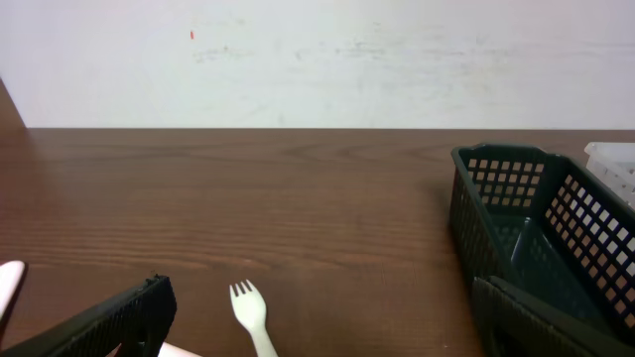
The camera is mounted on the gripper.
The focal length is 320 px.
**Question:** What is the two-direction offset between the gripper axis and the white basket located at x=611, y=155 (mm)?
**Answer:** 336 mm right, then 65 mm down

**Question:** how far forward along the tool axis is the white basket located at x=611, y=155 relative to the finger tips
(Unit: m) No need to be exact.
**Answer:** 0.27 m

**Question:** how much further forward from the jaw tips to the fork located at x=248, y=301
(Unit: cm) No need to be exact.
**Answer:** 13 cm

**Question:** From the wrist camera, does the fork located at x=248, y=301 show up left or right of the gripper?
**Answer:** left

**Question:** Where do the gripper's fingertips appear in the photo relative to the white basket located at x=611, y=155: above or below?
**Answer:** below

